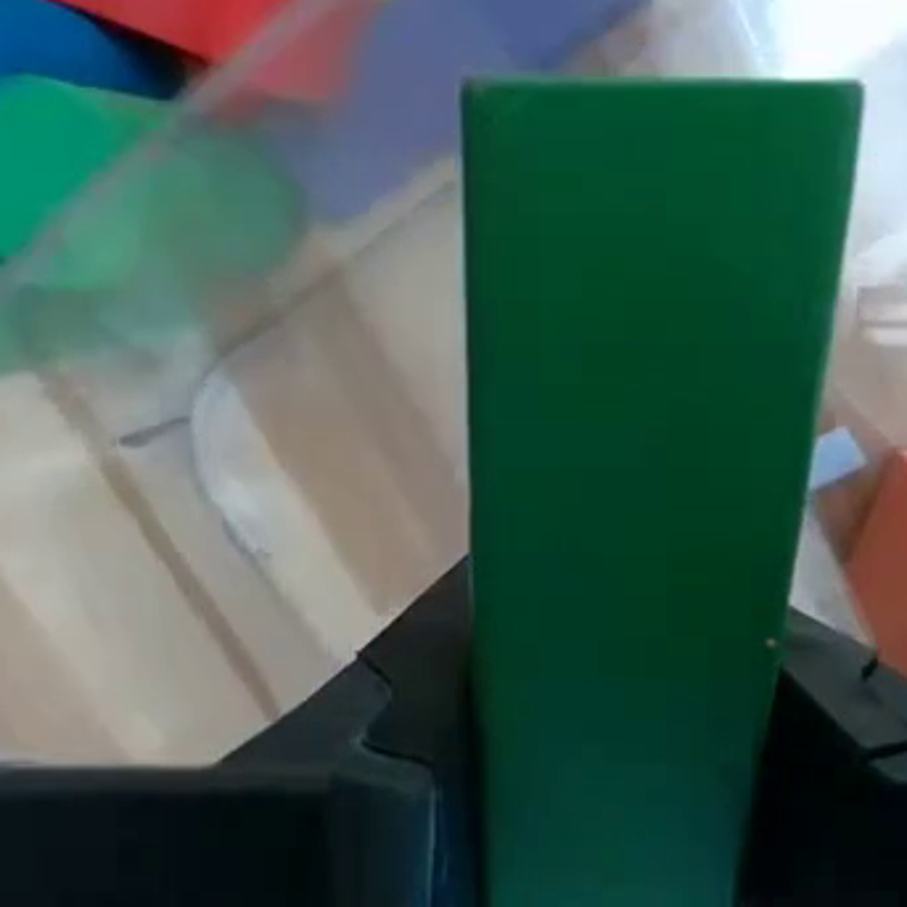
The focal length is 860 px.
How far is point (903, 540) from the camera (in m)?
0.144
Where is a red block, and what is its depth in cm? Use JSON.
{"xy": [199, 3], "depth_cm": 14.6}
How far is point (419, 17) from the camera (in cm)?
15.2
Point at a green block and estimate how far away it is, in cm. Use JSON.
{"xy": [659, 189], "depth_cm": 5.6}
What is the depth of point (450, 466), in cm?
18.8
